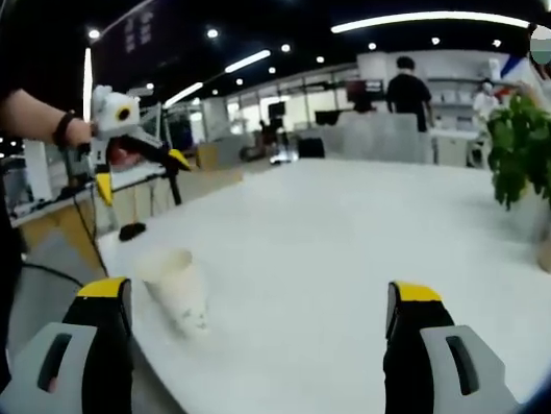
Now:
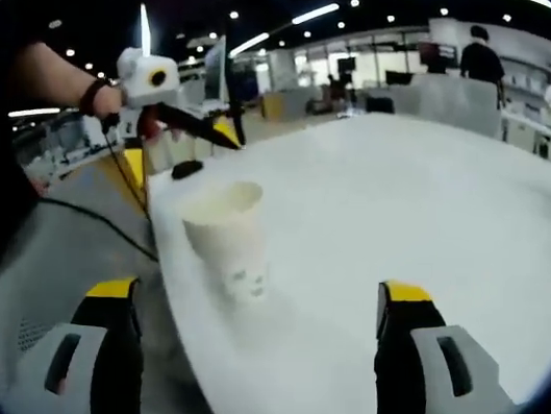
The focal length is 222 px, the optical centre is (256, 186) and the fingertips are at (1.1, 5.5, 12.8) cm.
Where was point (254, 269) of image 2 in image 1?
[197, 308]
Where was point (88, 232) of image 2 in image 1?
[58, 289]
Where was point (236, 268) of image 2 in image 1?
[184, 308]
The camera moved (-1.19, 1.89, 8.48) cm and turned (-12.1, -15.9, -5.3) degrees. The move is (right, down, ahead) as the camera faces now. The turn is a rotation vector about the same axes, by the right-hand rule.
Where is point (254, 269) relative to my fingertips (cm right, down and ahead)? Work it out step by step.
Match in image 1: (197, 308)
Lens distortion: too large to triangulate
Depth by eye: about 17.6 cm
Right of the camera: about -0.2 cm
Down from the camera: about 6.9 cm
From the fingertips = (right, down, depth) - fingertips = (-0.2, 6.9, 17.6) - (1.1, 5.5, 12.8) = (-1.3, 1.4, 4.8) cm
Is that point where the fingertips would close? no
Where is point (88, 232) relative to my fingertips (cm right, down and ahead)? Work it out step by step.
Match in image 1: (58, 289)
Lens distortion: too large to triangulate
Depth by eye: about 22.0 cm
Right of the camera: about -21.8 cm
Down from the camera: about 5.9 cm
From the fingertips = (right, down, depth) - fingertips = (-21.8, 5.9, 22.0) - (1.1, 5.5, 12.8) = (-22.9, 0.4, 9.2) cm
Is that point where the fingertips would close? no
